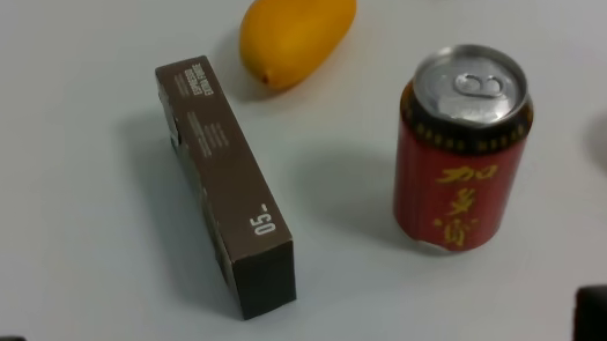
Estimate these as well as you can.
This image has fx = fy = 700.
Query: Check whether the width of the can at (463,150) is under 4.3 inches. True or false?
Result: true
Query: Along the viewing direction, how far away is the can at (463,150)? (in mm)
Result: 339 millimetres
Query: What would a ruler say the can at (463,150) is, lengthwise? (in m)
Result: 0.119 metres
